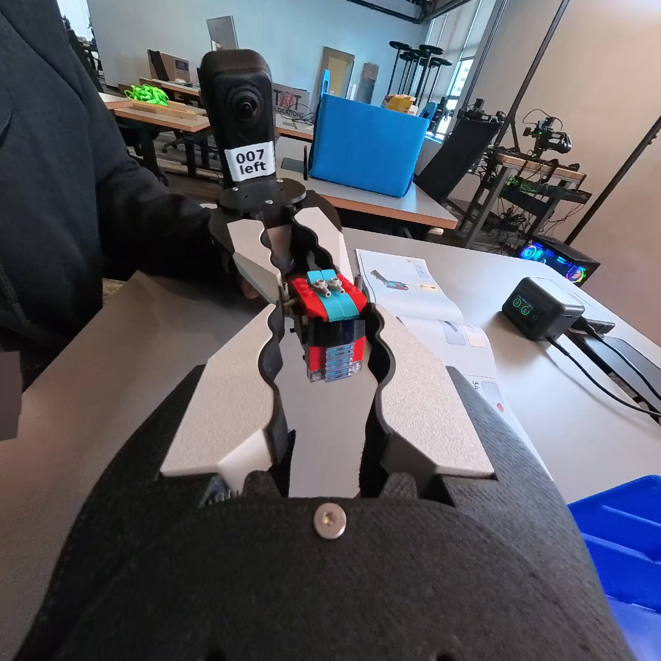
distance from the open instruction booklet at x=411, y=286 to point x=190, y=195 - 310 centimetres.
the open instruction booklet at x=411, y=286 camera range - 42 centimetres.
point x=624, y=399 distance from point x=639, y=573 - 25 centimetres.
which nearer point x=624, y=399 vs point x=190, y=195 - Point x=624, y=399.
Euclidean distance point x=392, y=214 to point x=118, y=400 - 101 centimetres.
closer one (point x=520, y=137, point x=118, y=400) - Point x=118, y=400.
point x=639, y=573 depth estimate - 15 centimetres.
